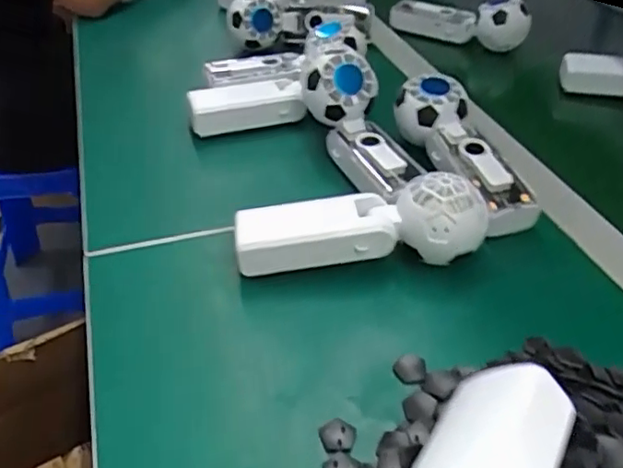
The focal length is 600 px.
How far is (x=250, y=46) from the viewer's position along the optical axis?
700mm

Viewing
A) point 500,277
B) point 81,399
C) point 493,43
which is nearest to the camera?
point 500,277

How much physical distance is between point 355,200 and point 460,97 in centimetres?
16.7

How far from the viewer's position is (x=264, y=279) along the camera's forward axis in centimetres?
41.1

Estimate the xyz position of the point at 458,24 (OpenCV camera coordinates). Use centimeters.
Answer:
(18.7, -26.6, 75.7)

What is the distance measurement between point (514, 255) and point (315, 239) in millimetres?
156

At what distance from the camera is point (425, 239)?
39.5 cm

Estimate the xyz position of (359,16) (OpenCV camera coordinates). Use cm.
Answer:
(5.8, -26.2, 71.6)

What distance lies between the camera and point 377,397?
0.335 m

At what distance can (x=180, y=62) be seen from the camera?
31.23 inches

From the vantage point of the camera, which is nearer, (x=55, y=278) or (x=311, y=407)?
(x=311, y=407)

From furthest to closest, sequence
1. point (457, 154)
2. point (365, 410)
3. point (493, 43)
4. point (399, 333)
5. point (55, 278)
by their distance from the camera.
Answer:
point (55, 278) → point (493, 43) → point (457, 154) → point (399, 333) → point (365, 410)

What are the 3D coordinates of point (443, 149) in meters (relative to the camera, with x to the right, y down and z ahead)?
(0.109, -0.070, 0.493)

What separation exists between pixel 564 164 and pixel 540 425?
1.901 ft

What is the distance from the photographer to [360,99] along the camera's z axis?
50.6 cm

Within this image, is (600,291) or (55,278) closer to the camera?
(600,291)

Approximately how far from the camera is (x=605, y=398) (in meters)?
0.324

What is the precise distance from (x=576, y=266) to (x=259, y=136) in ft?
0.981

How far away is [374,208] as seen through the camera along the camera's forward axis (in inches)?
16.47

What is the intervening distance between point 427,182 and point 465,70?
0.430 meters

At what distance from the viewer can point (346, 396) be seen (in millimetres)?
335

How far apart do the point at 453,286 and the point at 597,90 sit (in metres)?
0.368
